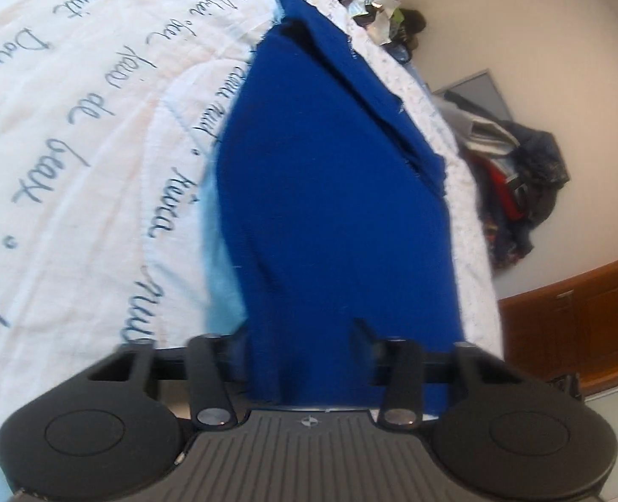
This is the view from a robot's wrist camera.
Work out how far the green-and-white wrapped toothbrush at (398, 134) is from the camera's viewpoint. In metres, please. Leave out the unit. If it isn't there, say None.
None
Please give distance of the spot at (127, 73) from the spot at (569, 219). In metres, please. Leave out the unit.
2.51
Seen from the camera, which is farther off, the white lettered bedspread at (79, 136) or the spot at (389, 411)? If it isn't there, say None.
white lettered bedspread at (79, 136)
